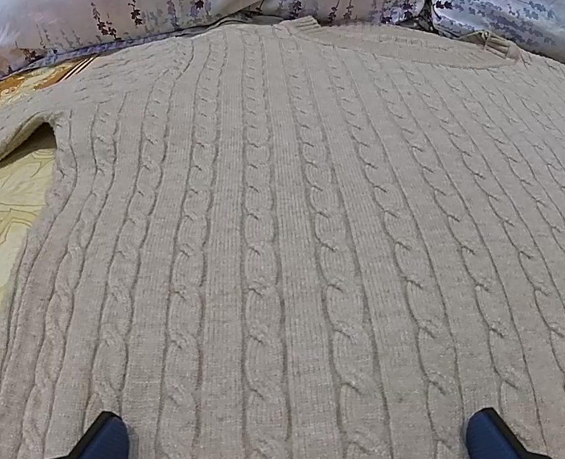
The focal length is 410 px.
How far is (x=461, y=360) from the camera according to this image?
11.0cm

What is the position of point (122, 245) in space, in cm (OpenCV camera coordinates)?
(-6.1, 0.4, 14.9)

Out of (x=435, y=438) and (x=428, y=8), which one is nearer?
(x=435, y=438)

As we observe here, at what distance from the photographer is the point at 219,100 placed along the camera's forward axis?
0.780ft

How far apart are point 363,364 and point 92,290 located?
9.6cm

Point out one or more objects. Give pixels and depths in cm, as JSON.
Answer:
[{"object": "sweater", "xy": [334, 270], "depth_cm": 13.6}]

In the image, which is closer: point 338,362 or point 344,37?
point 338,362

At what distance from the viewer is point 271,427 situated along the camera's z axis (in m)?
0.10

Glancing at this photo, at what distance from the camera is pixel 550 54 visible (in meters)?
0.32

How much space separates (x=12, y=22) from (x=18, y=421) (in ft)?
1.41

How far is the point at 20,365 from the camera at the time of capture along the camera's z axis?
11.1 cm

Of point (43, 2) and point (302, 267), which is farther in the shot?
point (43, 2)

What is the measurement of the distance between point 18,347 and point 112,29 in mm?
352

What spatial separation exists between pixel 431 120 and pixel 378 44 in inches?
5.28

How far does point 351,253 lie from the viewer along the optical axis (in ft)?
0.47

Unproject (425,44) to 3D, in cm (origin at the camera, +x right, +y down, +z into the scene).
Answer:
(12.5, -17.4, 32.9)

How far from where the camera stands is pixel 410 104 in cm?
23.1

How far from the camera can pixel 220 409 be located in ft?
0.34
